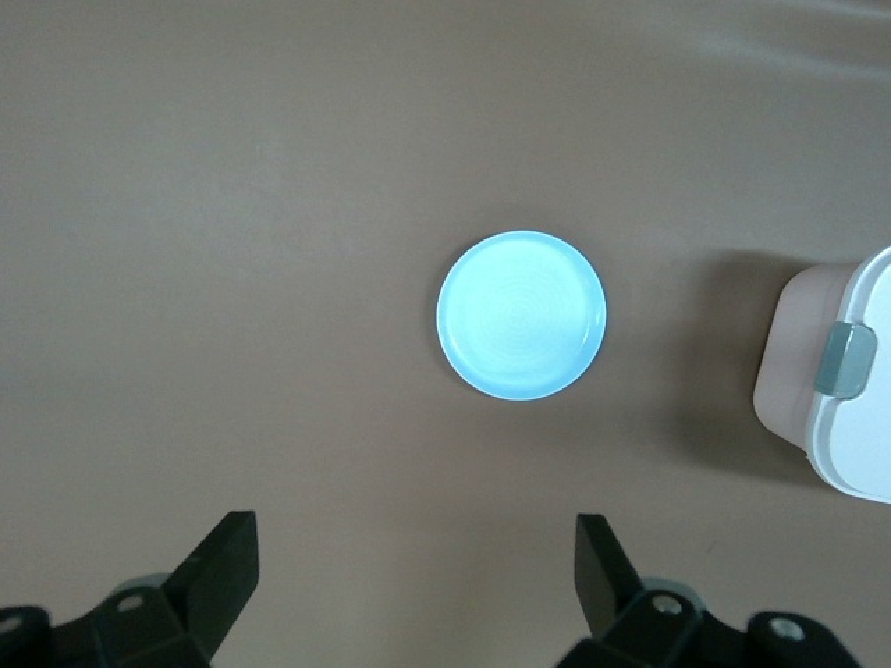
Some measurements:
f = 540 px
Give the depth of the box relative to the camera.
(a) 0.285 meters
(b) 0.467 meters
b
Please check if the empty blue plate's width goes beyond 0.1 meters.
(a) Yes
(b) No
a
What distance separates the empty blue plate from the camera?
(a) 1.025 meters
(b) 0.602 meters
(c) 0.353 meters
b
